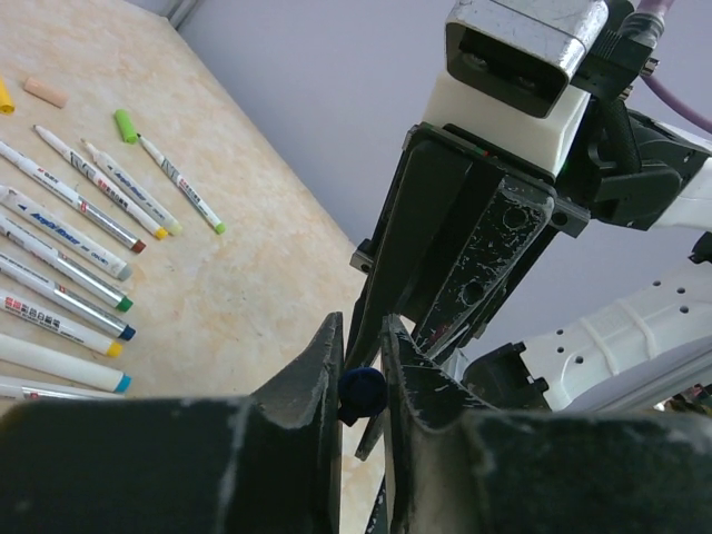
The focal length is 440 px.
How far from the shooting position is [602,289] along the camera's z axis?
701 millimetres

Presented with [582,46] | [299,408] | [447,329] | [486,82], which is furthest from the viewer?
[447,329]

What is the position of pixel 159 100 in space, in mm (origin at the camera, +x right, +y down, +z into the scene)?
(-253, -209, 538)

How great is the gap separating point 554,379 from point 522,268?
10.87 inches

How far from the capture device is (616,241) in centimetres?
67.9

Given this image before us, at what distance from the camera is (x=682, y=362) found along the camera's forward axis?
66.1cm

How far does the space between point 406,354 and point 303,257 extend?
0.475m

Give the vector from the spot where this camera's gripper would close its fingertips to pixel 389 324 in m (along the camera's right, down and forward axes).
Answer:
(0.007, -0.002, -0.019)

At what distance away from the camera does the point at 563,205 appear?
16.8cm

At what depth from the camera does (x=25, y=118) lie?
1.143ft

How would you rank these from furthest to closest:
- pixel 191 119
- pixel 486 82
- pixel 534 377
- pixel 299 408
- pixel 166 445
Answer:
1. pixel 191 119
2. pixel 534 377
3. pixel 486 82
4. pixel 299 408
5. pixel 166 445

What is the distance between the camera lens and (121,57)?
0.536 m

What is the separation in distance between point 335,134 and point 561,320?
1.642 feet

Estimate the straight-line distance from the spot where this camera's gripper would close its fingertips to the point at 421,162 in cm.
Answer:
6.4

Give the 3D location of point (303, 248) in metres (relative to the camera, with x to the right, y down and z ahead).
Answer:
(-0.079, -0.026, 0.586)

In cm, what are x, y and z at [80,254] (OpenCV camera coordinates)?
(-20.0, -1.0, 30.6)

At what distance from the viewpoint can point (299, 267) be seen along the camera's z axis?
0.546 m

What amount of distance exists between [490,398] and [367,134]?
48.5 cm

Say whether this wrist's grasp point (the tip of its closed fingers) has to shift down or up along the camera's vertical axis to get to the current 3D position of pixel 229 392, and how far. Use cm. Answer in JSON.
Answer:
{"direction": "down", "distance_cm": 7.7}

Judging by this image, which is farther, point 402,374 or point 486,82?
point 486,82

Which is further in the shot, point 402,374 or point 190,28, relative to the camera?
point 190,28

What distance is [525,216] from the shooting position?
0.156 meters

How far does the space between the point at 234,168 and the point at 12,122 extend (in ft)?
0.869

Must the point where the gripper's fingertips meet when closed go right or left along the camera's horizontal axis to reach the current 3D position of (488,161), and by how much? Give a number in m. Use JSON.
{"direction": "right", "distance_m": 0.047}

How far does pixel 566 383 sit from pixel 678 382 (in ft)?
1.214

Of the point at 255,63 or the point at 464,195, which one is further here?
the point at 255,63

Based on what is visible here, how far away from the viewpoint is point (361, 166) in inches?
29.77
